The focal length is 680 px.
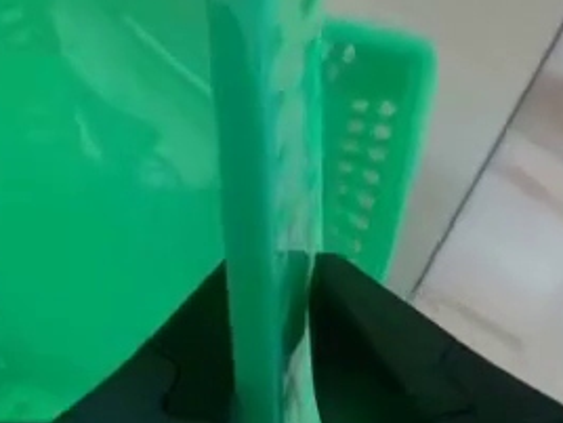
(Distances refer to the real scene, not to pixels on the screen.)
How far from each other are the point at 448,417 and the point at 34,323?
0.180m

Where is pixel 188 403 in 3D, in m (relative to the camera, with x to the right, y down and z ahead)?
(-0.009, 0.017, 0.062)

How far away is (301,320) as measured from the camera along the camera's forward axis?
0.097 m

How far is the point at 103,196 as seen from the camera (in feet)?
0.646

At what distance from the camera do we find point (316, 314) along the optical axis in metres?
0.099

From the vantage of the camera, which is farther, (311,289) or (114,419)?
(311,289)

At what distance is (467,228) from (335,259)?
0.698 feet

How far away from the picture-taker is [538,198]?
12.05 inches

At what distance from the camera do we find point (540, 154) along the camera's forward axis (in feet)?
0.995

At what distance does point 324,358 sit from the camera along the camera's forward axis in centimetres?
9.6

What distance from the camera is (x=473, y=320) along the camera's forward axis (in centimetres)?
31.2

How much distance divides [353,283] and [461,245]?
222 mm

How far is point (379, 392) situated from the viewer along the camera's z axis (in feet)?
0.250

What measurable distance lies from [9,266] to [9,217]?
0.055 feet

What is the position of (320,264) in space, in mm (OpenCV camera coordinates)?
(5, 8, 103)

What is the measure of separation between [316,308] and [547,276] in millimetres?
240

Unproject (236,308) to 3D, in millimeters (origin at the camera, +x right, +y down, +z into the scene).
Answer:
(-5, 11, 77)

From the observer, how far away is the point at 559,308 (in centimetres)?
31.4

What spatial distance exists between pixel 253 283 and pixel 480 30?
24.4 cm
